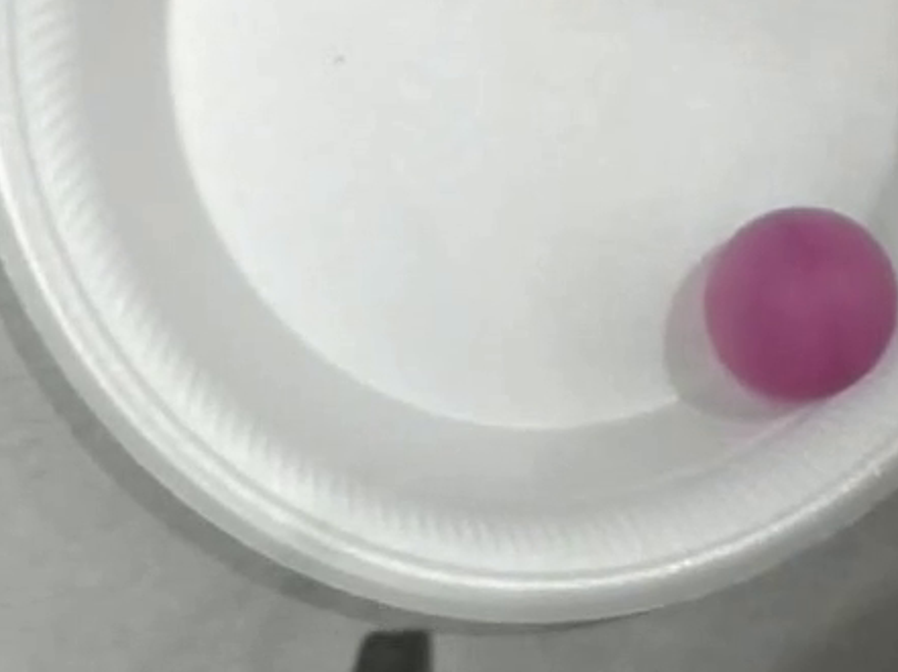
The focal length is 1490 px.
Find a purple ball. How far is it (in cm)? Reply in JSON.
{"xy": [801, 284], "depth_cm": 30.7}
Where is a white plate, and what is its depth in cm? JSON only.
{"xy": [438, 19], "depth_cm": 30.4}
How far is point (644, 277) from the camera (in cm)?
32.8
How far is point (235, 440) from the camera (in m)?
0.30
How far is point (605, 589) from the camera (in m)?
0.32
